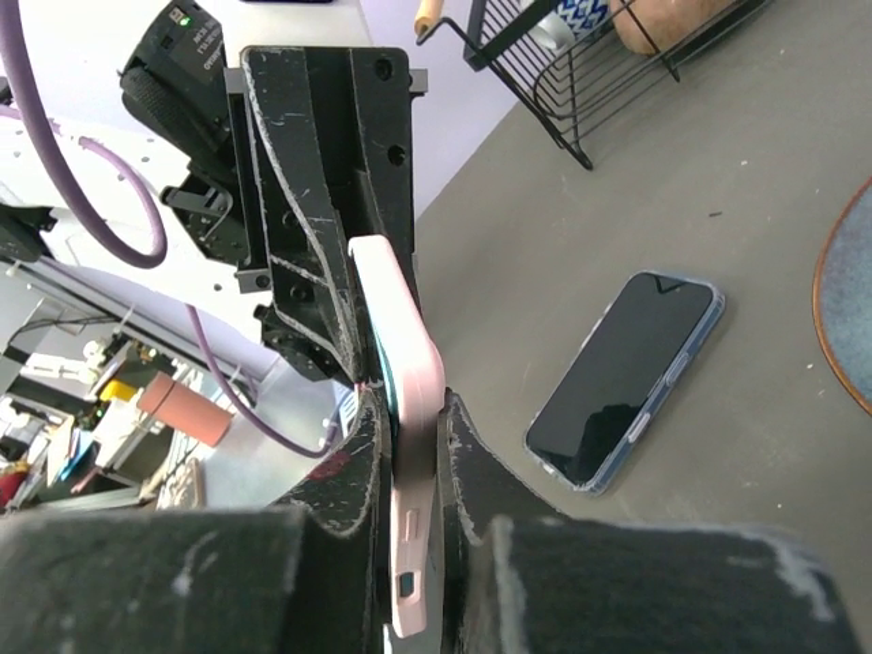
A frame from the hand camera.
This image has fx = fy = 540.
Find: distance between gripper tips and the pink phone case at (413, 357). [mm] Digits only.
32
